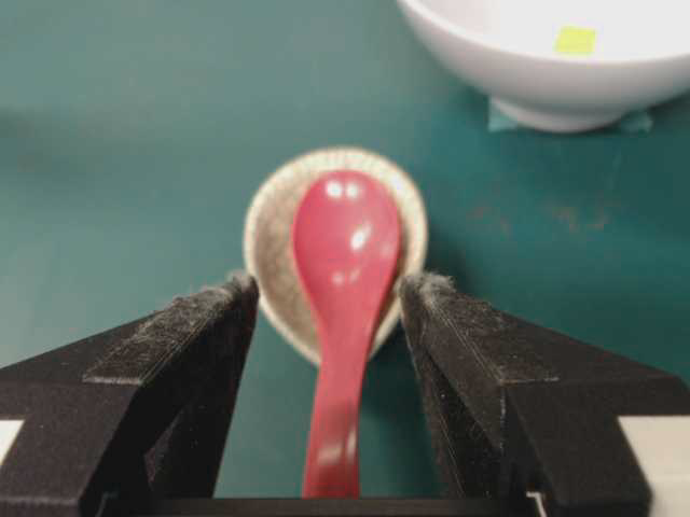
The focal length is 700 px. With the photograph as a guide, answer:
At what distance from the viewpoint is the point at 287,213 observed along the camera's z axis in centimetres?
24.8

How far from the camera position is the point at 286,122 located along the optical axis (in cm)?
30.7

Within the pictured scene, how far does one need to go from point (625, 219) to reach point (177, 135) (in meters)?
0.188

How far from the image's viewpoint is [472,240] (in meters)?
0.257

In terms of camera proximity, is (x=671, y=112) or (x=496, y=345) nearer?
(x=496, y=345)

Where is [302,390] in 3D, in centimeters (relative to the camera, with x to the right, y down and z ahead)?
(-1.2, 4.0, 22.7)

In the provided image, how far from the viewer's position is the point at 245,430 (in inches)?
8.68

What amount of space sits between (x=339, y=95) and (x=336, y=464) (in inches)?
7.43

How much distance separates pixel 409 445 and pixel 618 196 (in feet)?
0.414

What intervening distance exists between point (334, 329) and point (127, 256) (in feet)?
0.337

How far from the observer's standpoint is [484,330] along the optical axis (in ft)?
0.371

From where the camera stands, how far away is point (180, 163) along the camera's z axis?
29.8 cm

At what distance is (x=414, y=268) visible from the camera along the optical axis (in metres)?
0.222

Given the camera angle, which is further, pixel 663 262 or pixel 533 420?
pixel 663 262

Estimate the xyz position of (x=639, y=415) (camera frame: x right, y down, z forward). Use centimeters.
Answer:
(3.5, 1.7, 8.1)

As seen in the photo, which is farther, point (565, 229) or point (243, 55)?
point (243, 55)

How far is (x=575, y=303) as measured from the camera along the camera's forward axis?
0.236m

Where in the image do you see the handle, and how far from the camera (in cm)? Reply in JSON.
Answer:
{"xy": [335, 430], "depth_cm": 18.1}
